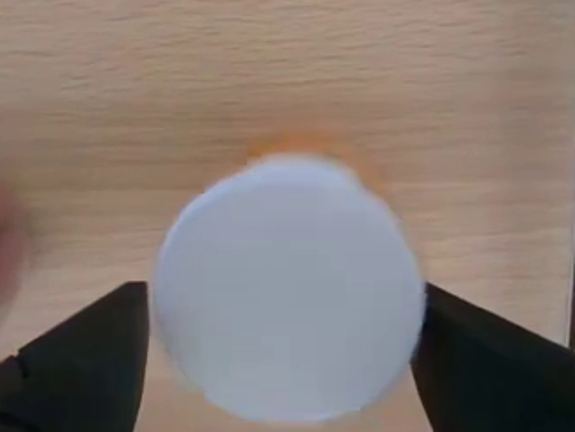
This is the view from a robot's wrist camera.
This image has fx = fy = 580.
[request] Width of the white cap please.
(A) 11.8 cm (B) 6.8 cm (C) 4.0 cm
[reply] C
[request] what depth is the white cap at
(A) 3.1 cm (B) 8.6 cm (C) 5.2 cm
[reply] B
